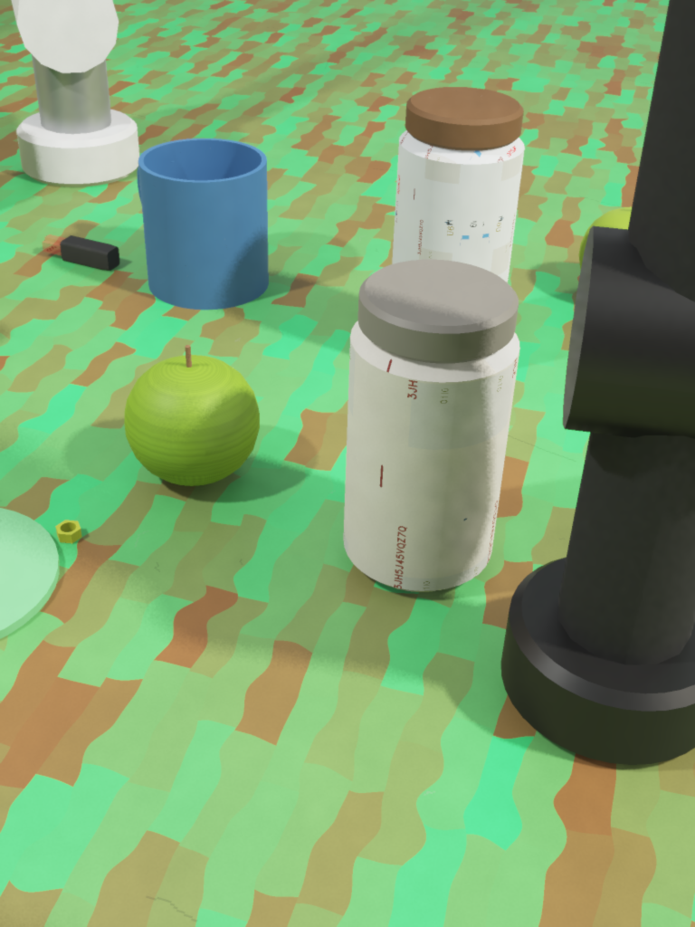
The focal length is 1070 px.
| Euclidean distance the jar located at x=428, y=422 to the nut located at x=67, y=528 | 17.7 cm |
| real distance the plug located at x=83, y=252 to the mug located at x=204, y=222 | 11.1 cm |
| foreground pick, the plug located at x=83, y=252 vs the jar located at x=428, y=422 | the jar |
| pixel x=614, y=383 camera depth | 29.7 cm |
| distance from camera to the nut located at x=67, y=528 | 46.8 cm |
